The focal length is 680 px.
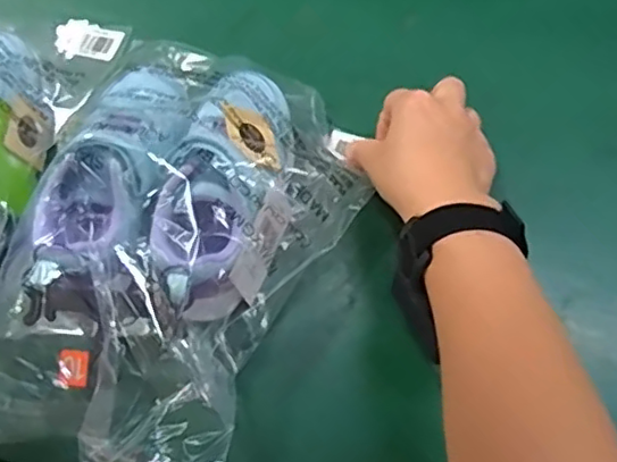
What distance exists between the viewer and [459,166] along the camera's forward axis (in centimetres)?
43.4

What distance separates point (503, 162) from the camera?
0.535 m

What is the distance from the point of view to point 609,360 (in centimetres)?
46.1

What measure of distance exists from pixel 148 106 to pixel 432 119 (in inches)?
7.61

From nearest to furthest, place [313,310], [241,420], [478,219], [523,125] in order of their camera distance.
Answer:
[478,219]
[241,420]
[313,310]
[523,125]

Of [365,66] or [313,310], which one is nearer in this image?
[313,310]

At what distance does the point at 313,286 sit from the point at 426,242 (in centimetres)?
11.8

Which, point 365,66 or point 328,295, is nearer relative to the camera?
point 328,295

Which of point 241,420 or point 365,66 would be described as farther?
point 365,66

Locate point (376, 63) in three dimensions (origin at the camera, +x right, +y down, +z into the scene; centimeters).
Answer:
(5.5, -13.8, 57.2)

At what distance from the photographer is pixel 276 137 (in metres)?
0.487

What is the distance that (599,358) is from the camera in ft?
1.512

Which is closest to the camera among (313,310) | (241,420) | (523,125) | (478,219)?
(478,219)

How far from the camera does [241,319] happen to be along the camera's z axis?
0.456m

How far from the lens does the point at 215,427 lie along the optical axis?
0.356 m

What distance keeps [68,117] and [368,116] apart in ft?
0.765

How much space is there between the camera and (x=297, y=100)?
1.734 feet

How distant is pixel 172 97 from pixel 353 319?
0.661 ft

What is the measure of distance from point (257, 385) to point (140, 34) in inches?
12.49

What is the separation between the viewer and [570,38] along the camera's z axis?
1.867ft

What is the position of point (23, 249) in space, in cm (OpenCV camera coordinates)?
(-18.9, 1.2, 43.6)

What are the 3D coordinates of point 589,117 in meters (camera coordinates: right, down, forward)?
(0.216, -0.088, 0.549)

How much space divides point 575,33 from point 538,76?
5.0 cm
